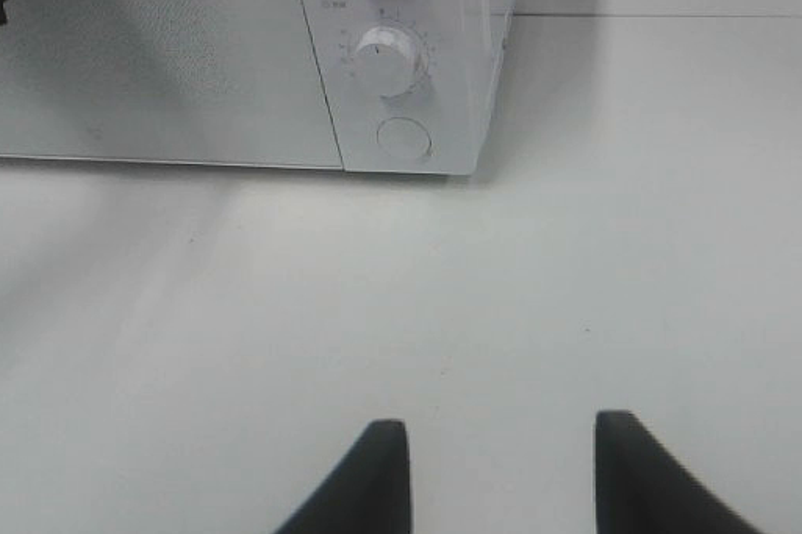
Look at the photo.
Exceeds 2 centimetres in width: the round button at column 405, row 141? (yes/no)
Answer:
Yes
